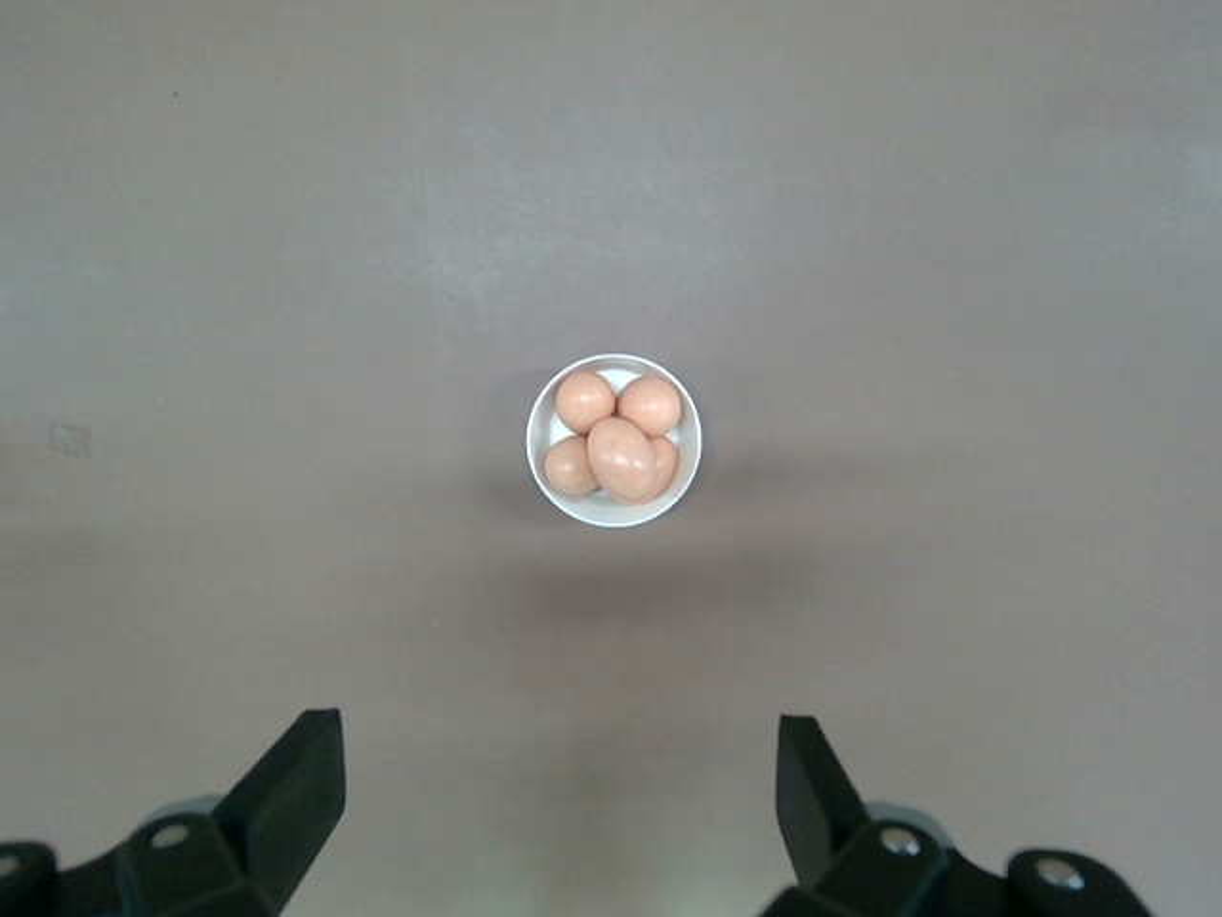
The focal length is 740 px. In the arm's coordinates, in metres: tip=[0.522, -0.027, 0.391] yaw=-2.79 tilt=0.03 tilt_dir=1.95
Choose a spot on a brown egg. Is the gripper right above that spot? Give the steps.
Brown egg: at (583, 396)
Where the gripper would land: (594, 476)
Gap right in the picture ~ -0.007 m
Gap up in the picture ~ 0.054 m
Picture right, in the arm's axes = (cos(yaw), sin(yaw)) = (cos(-2.79), sin(-2.79)) = (-0.939, -0.344)
Picture up, in the arm's axes = (-sin(yaw), cos(yaw)) = (0.344, -0.939)
Move = gap right * picture right + gap up * picture up = -0.007 * (-0.939, -0.344) + 0.054 * (0.344, -0.939) = (0.025, -0.048) m
Goal = tip + move = (0.522, -0.027) + (0.025, -0.048) = (0.547, -0.075) m
Distance to move = sqrt(0.025**2 + (-0.048)**2) = 0.054 m
Lined up (within 0.02 m)? 0.054 >= 0.02, so no
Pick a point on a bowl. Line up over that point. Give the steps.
Bowl: at (596, 507)
Where the gripper would land: (594, 476)
Gap right in the picture ~ 0.001 m
Gap up in the picture ~ -0.026 m
Picture right, in the arm's axes = (cos(yaw), sin(yaw)) = (cos(-2.79), sin(-2.79)) = (-0.939, -0.344)
Picture up, in the arm's axes = (-sin(yaw), cos(yaw)) = (0.344, -0.939)
Move = gap right * picture right + gap up * picture up = 0.001 * (-0.939, -0.344) + (-0.026) * (0.344, -0.939) = (-0.010, 0.024) m
Goal = tip + move = (0.522, -0.027) + (-0.010, 0.024) = (0.512, -0.003) m
Distance to move = sqrt((-0.010)**2 + 0.024**2) = 0.026 m
Lined up before the move (within 0.02 m)? 0.026 >= 0.02, so no
